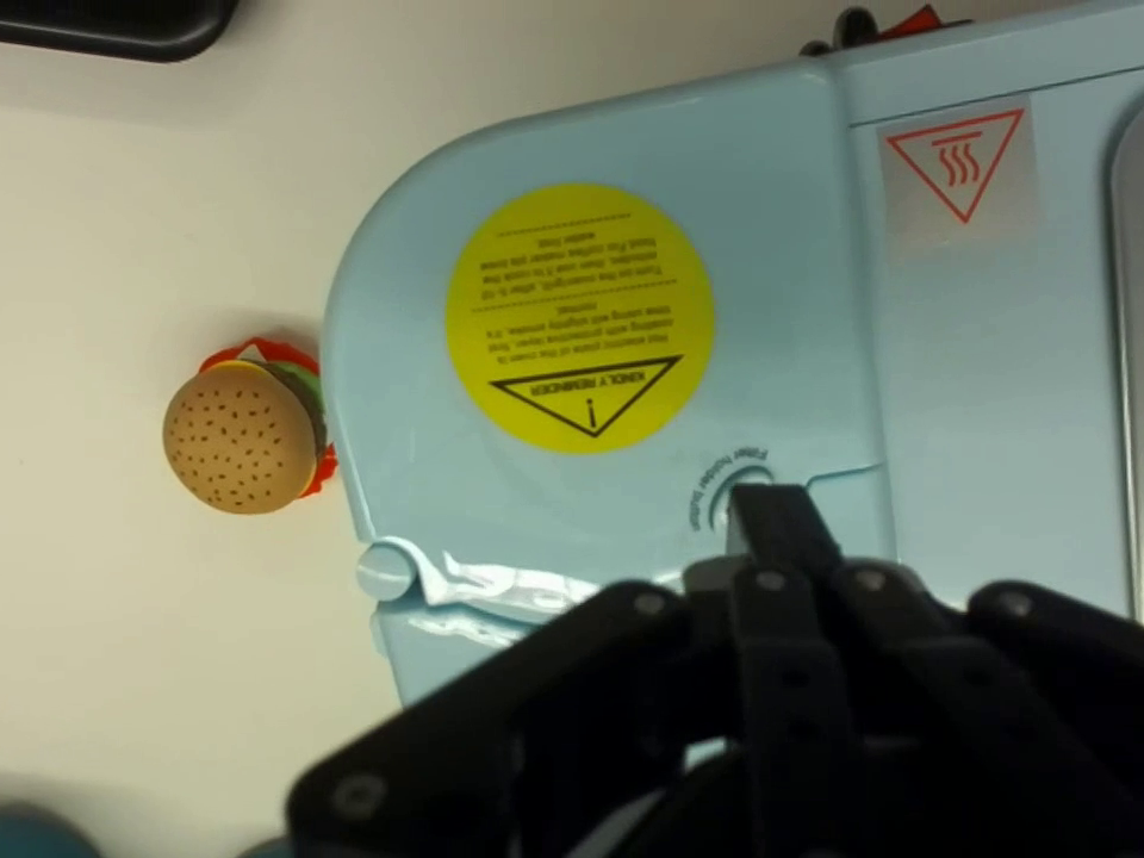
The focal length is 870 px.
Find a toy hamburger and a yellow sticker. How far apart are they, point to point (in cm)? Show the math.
Toy hamburger: pixel (241, 439), depth ≈ 37.2 cm
Yellow sticker: pixel (580, 316), depth ≈ 21.0 cm
Offset across the image ≈ 15.2 cm
Depth offset = 37.2 - 21.0 = 16.2 cm
Straight-line distance = √(offset across the image² + depth offset²) = √(15.2² + 16.2²) = 22.2 cm
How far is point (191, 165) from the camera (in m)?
0.40
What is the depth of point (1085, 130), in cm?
20.0
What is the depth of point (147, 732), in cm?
47.4
